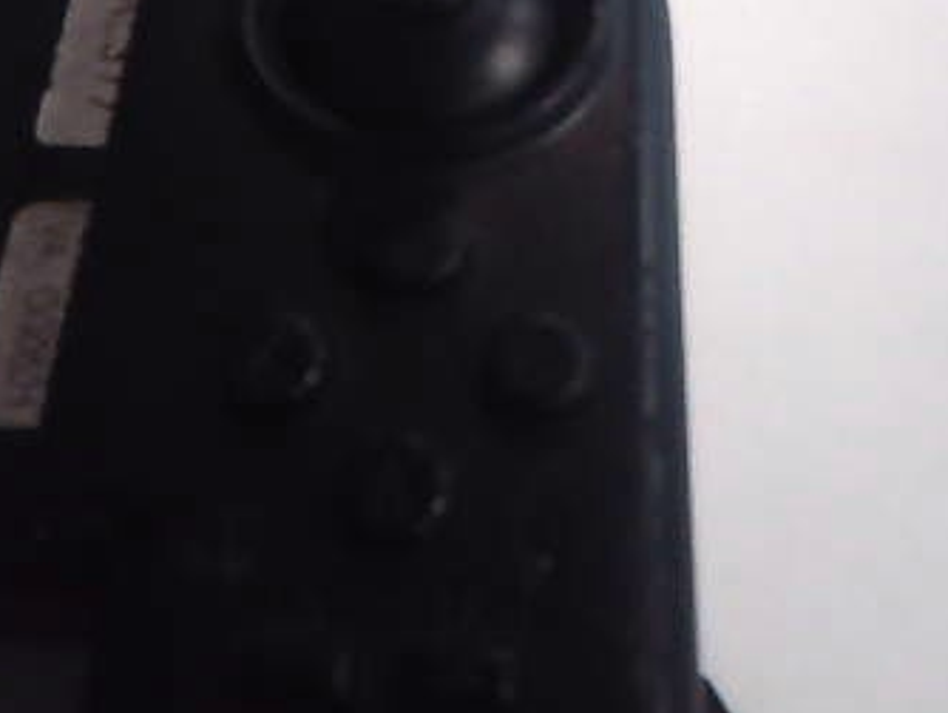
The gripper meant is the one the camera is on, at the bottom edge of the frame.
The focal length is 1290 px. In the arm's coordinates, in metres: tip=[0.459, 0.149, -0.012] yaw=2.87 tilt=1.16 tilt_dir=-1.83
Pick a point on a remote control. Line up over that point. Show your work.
Remote control: at (146, 220)
Where the gripper would land: (409, 697)
Gap right in the picture ~ -0.019 m
Gap up in the picture ~ 0.029 m
Picture right, in the arm's axes = (cos(yaw), sin(yaw)) = (cos(2.87), sin(2.87)) = (-0.963, 0.268)
Picture up, in the arm's axes = (-sin(yaw), cos(yaw)) = (-0.268, -0.963)
Move = gap right * picture right + gap up * picture up = -0.019 * (-0.963, 0.268) + 0.029 * (-0.268, -0.963) = (0.011, -0.033) m
Goal = tip + move = (0.459, 0.149) + (0.011, -0.033) = (0.470, 0.116) m
Length of the move = sqrt(0.011**2 + (-0.033)**2) = 0.035 m
Lined up before the move (within 0.02 m)? 0.035 >= 0.02, so no
